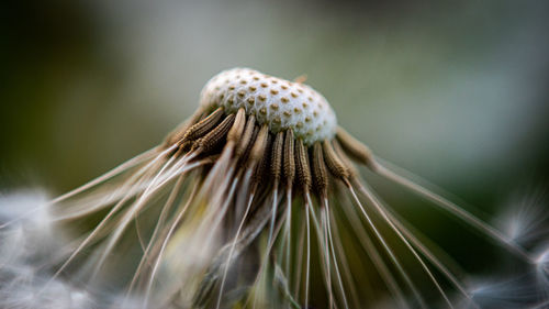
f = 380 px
The image puts the white receptacle dome at a depth of 0.032 m.
The estimate for the length of the white receptacle dome is 0.011 m.
